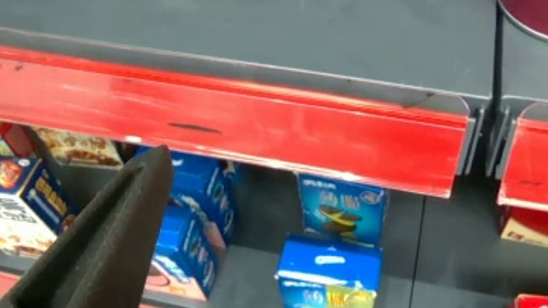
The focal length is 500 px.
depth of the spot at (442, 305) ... 53 centimetres
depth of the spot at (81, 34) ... 26 centimetres
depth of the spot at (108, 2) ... 27 centimetres
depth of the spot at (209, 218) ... 55 centimetres
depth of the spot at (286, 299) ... 49 centimetres
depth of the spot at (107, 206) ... 10 centimetres
